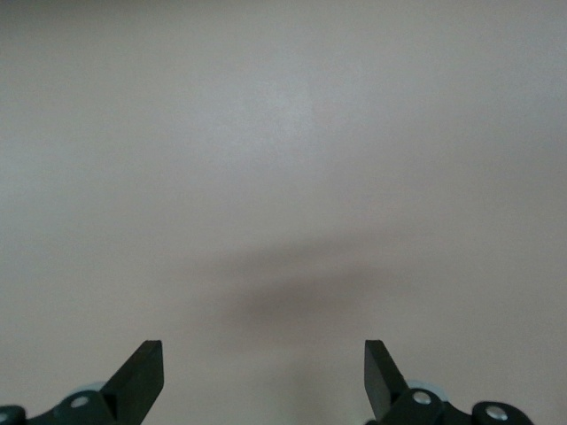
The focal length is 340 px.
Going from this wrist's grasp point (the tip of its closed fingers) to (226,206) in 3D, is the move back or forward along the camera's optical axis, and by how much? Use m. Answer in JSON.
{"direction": "forward", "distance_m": 0.422}

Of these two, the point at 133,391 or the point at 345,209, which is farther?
the point at 345,209

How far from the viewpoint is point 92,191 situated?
0.587 metres

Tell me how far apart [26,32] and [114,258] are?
0.393 meters

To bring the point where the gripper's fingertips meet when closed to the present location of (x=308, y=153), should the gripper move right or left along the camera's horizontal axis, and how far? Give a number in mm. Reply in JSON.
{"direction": "right", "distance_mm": 48}

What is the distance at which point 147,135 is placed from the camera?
57.1 cm

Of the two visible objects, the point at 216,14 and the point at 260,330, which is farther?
the point at 260,330

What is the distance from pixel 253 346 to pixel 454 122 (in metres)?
0.520

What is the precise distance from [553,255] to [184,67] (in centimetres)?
70.2

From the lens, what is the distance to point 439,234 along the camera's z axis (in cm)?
58.9

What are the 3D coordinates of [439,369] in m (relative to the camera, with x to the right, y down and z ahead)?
(0.282, 0.282, 0.625)

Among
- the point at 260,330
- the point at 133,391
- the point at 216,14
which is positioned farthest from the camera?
the point at 260,330

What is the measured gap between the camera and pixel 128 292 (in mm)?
613

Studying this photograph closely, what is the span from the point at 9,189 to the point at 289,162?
0.486 m

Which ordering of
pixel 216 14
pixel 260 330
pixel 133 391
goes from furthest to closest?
pixel 260 330
pixel 216 14
pixel 133 391

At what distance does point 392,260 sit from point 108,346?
1.767ft

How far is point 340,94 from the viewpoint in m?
0.557

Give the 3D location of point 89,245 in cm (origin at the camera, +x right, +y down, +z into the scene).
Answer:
(-34.6, 5.2, 60.1)

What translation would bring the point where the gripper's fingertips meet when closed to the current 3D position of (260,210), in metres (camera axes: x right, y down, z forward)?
(-0.034, -0.073, 0.422)

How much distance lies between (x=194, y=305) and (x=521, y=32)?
0.706 metres

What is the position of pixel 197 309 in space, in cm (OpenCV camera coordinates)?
(-16.0, 16.7, 61.5)

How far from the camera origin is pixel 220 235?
0.594 metres

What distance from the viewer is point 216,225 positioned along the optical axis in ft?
1.940

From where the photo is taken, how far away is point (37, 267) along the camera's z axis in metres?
0.609

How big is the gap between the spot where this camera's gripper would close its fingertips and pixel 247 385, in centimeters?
54.0

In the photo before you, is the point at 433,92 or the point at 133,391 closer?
the point at 133,391

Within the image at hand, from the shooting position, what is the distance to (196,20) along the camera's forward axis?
1.784 feet
